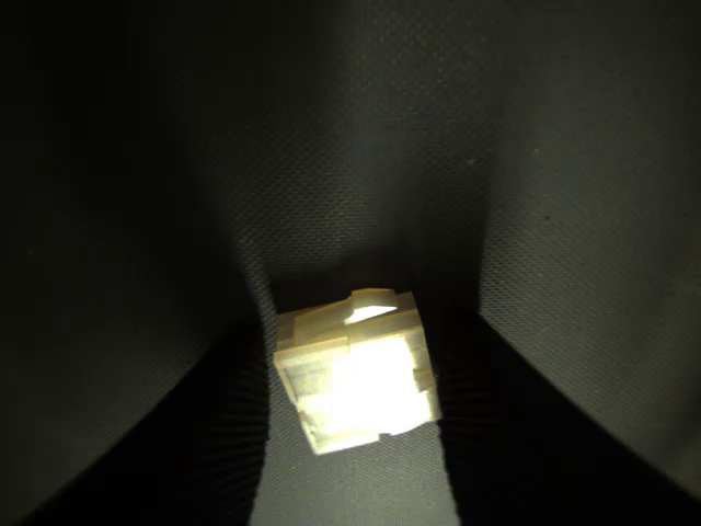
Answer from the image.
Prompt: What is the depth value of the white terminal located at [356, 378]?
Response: approximately 117 mm

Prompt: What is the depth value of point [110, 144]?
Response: approximately 103 mm

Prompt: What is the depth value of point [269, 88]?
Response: approximately 100 mm

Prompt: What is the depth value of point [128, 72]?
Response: approximately 97 mm

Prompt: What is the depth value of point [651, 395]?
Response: approximately 141 mm

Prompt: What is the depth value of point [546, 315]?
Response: approximately 128 mm

